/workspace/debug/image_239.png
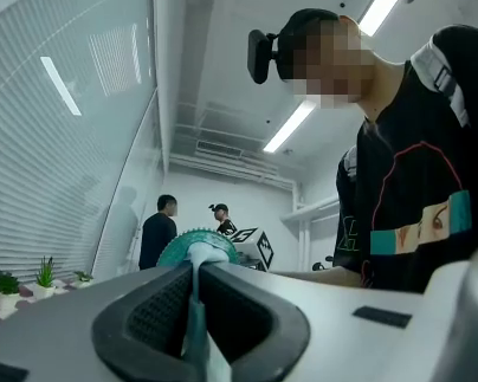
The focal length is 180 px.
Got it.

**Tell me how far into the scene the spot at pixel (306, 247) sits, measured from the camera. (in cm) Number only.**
369

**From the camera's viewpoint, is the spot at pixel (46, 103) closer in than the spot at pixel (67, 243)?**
yes

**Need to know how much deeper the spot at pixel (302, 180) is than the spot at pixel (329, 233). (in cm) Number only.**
90

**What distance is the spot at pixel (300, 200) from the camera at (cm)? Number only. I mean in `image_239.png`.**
415

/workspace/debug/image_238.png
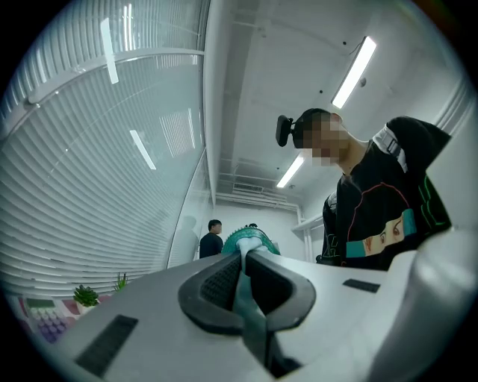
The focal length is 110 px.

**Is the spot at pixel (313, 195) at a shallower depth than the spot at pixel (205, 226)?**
no

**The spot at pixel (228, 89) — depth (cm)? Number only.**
163

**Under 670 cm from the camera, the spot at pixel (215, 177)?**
yes

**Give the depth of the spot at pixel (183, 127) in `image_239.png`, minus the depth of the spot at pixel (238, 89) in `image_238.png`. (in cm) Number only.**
163

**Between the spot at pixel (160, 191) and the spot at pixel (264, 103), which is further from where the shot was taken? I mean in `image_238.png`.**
spot at pixel (264, 103)

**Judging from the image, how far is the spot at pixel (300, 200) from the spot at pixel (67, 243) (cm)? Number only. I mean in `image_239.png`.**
419

